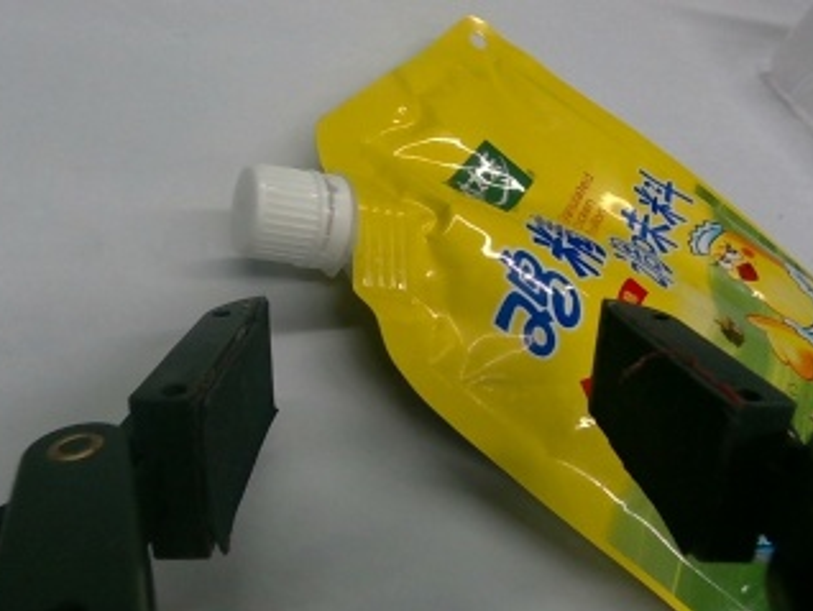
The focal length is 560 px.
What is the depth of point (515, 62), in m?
0.195
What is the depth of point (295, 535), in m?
0.103
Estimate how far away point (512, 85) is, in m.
0.187
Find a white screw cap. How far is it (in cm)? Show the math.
Location: (295, 208)
Opposite edges: (232, 205), (353, 229)
Size in the image = sqrt((353 - 232)^2 + (229 - 205)^2) = 123 px
Actual size: about 2.6 cm
Distance from the camera = focal length * actual size / size in the image = 560 * 2.6 / 123 = 11.8 cm
